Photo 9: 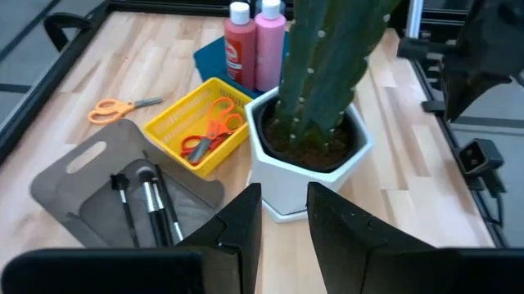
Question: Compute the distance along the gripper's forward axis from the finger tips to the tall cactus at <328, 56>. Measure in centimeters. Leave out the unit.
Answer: 10.2

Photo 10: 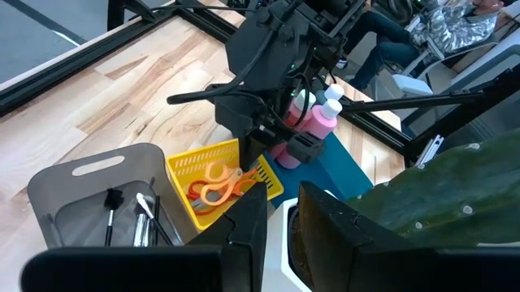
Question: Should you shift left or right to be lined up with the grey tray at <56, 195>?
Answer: left

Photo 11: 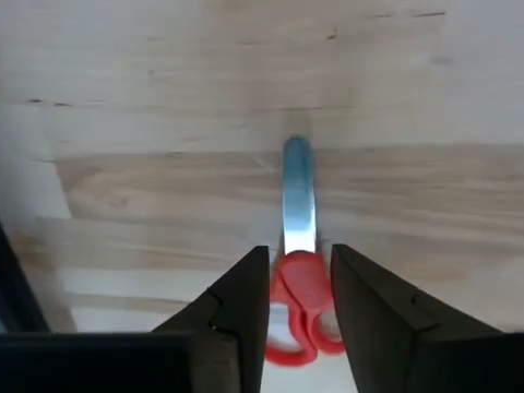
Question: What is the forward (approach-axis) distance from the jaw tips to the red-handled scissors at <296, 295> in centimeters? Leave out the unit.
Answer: 1.6

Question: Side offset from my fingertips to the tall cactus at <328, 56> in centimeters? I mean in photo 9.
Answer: 3.6 to the right

